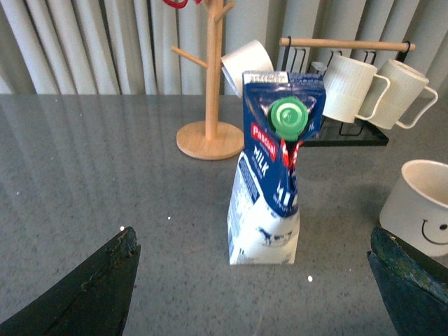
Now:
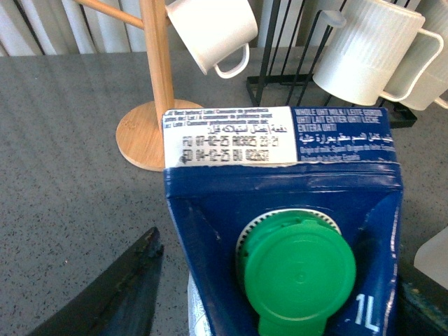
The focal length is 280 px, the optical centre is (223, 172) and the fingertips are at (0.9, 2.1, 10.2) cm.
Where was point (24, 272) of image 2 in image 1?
[122, 204]
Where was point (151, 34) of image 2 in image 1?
[211, 72]
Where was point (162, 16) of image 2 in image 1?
[218, 62]
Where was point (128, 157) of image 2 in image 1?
[185, 150]
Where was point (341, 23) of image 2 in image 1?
[323, 68]
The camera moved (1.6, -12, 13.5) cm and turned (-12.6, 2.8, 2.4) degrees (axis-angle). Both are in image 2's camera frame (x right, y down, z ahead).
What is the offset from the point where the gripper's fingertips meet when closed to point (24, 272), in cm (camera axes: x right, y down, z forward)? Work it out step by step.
Same point in image 1: (122, 204)
Lens distortion: small
Corrected for the turn = (122, 204) rotated by (12.6, -2.8, -2.4) degrees = (107, 147)
Parallax in y = 147 - 272 = -125 px
Pixels from centre = 147 - 172 = -25 px
Depth = (focal length * move down - pixels from centre * move ahead) / parallax = (280 * (-12) - (-25) * 13.5) / (-125) = (-3360 - (-337.5)) / (-125) = -3022.5 / (-125) = 24.2 cm
Right of the camera: about -17.5 cm
Down from the camera: about 8.8 cm
From the fingertips = (right, down, depth) - fingertips = (-17.5, 8.8, 24.2) - (0.9, 2.1, 10.2) = (-18.4, 6.7, 14.0) cm
Would the fingertips close on that exact spot? no
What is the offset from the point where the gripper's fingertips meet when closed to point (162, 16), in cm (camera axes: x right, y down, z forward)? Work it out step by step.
Same point in image 1: (218, 62)
Lens distortion: small
Corrected for the turn = (218, 62) rotated by (12.6, -2.8, -2.4) degrees = (196, -17)
Parallax in x = 196 - 162 = 34 px
Pixels from centre = 196 - 223 = -27 px
Depth = (focal length * move right - pixels from centre * move ahead) / parallax = (280 * 1.6 - (-27) * 13.5) / 34 = (448 - (-364.5)) / 34 = 812.5 / 34 = 23.9 cm
Right of the camera = (x - centre x) * depth / focal length = (162 - 223) * 23.9 / 280 = -5.2 cm
Down from the camera = (y - centre y) * depth / focal length = (16 - 172) * 23.9 / 280 = -13.3 cm
From the fingertips = (right, down, depth) - fingertips = (-5.2, -13.3, 23.9) - (0.9, 2.1, 10.2) = (-6.1, -15.4, 13.7) cm
Would the fingertips close on that exact spot? no
